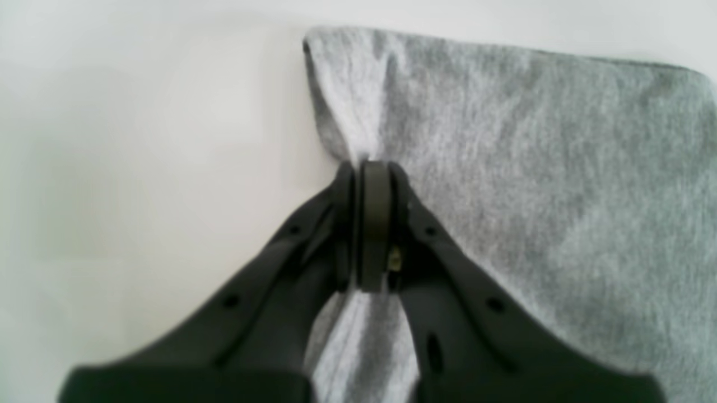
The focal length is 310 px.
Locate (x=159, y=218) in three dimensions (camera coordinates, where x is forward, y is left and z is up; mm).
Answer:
(121, 82, -5)

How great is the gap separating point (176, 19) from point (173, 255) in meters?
0.102

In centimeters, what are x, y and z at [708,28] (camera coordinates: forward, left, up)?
(12.9, -15.1, 7.7)

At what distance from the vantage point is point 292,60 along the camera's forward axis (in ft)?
0.420

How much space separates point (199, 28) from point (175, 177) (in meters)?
0.066

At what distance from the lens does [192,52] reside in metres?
0.129

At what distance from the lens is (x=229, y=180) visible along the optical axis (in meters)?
0.122

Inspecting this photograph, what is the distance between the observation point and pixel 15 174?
0.125 metres

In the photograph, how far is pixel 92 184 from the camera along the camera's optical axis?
123 millimetres

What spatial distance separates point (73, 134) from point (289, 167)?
0.094m

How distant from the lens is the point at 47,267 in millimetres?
119

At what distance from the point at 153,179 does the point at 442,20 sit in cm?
13.9

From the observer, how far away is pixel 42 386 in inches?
4.45

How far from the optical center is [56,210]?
12.2 centimetres
